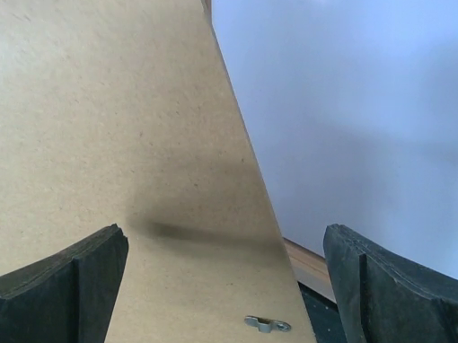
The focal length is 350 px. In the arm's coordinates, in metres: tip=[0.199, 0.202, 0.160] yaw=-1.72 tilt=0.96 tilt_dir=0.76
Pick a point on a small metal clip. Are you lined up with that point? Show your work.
Small metal clip: pixel (264, 325)
Going straight down, the gripper lands at: (225, 230)
Error right in the image ≈ 0.008 m
Error up in the image ≈ -0.054 m
Image right, in the arm's axes = (cos(yaw), sin(yaw)) = (cos(-1.72), sin(-1.72)) = (-0.149, -0.989)
Image up, in the arm's axes = (-sin(yaw), cos(yaw)) = (0.989, -0.149)
Move = error right × image right + error up × image up = 0.008 × (-0.149, -0.989) + (-0.054) × (0.989, -0.149) = (-0.055, 0.000) m
New position = tip + move = (0.199, 0.202) + (-0.055, 0.000) = (0.144, 0.202) m
Distance to move = √((-0.055)² + 0.000²) = 0.055 m
Lined up (within 0.02 m)? 0.055 ≥ 0.02, so no
